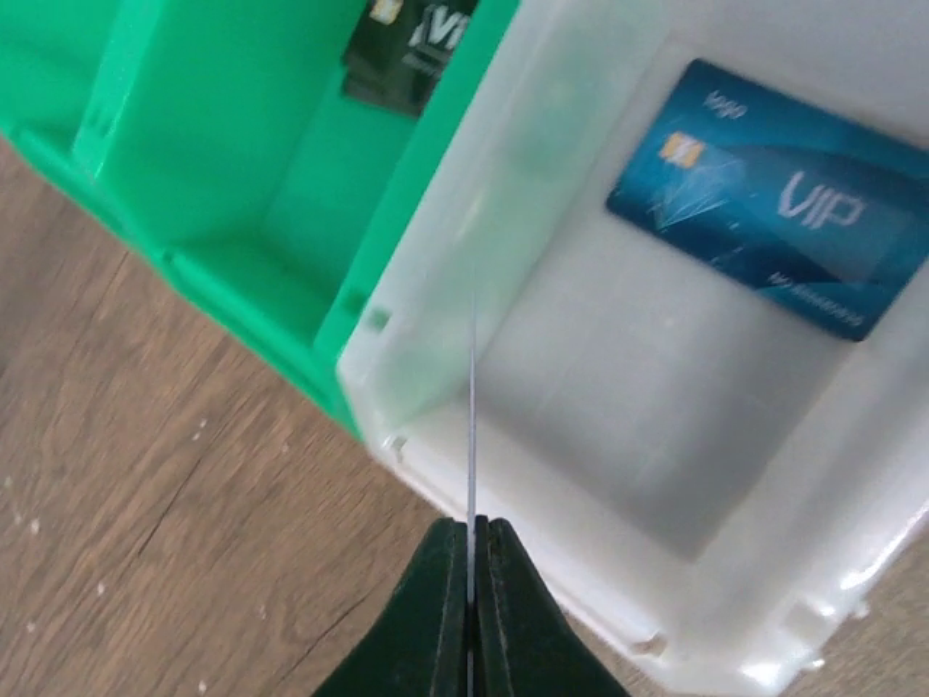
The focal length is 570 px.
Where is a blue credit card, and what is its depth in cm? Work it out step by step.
Position in the image: (804, 204)
Opposite edges: (655, 121), (919, 265)
Span in pixels = sqrt((919 - 655)**2 + (265 - 121)**2) = 301 px
Physical span ~ 8.6 cm
Distance = focal length * physical span / span in pixels = 570 * 8.6 / 301 = 16.3 cm
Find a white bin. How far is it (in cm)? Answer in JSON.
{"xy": [704, 465], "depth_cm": 18.4}
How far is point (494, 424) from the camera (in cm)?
21.1
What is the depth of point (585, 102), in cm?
15.7
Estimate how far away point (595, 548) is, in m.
0.171
